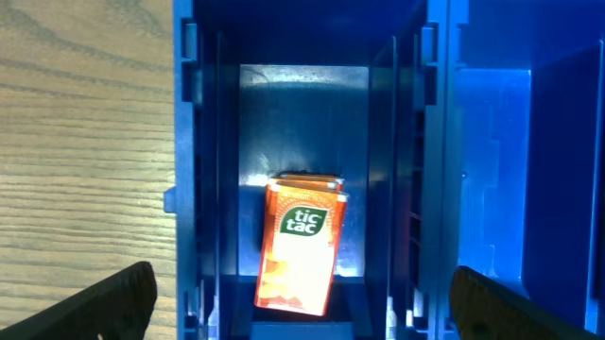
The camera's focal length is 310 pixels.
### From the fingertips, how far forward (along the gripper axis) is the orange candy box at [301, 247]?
approx. 1.7 in

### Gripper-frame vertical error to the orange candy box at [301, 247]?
down 0.9 in

